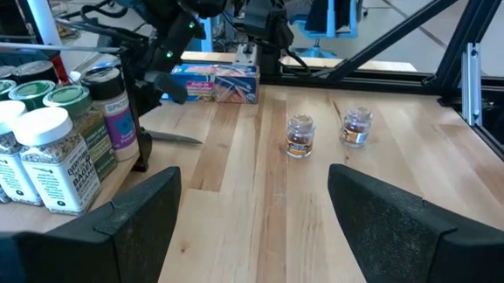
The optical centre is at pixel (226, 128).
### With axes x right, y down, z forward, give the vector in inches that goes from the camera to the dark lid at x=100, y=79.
[-5.3, -2.1, 12.0]

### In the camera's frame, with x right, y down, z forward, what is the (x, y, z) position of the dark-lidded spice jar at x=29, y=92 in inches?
[-8.1, -1.5, 11.5]

